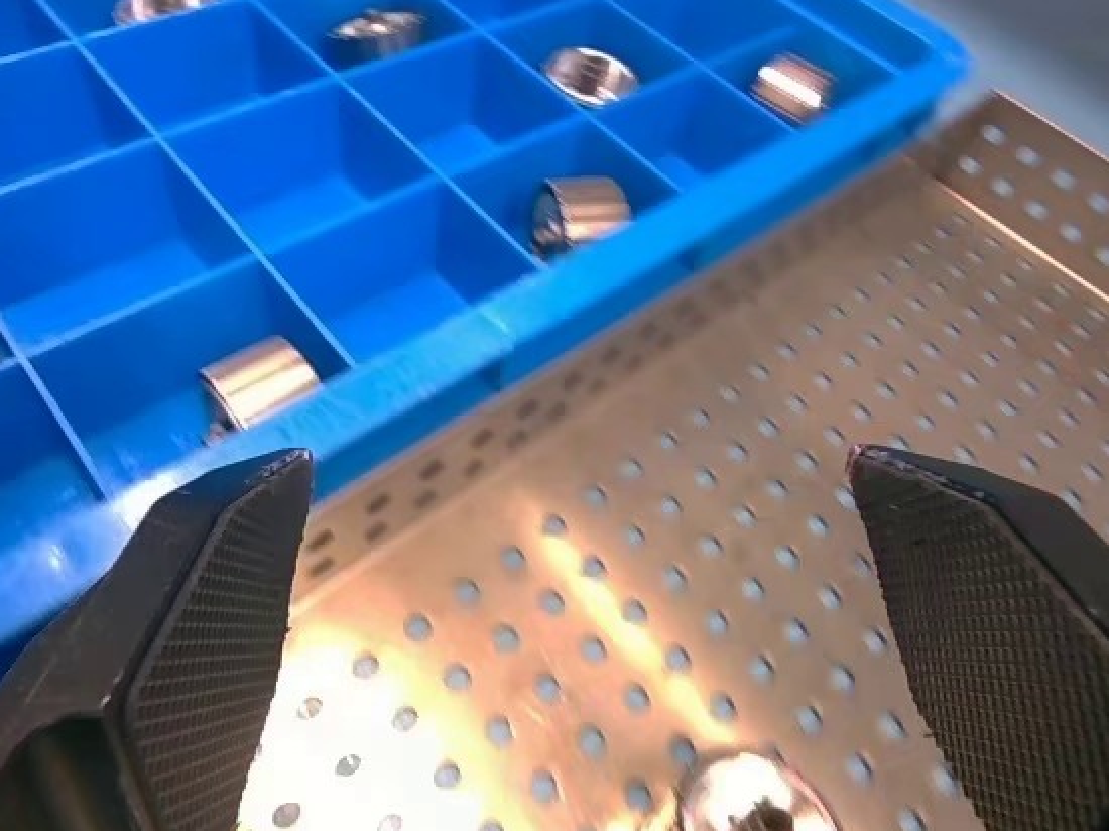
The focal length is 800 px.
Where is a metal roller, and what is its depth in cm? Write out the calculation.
Position in the image: (251, 384)
Opposite edges: (211, 405), (306, 360)
Apparent size = √((306 − 211)² + (405 − 360)²) = 105 px
Real size ≈ 2.4 cm
Depth = focal length × real size ÷ apparent size = 800 × 2.4 ÷ 105 = 18.3 cm
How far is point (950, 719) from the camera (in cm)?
8.0
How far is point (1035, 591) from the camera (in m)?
0.068
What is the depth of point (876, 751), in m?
0.197
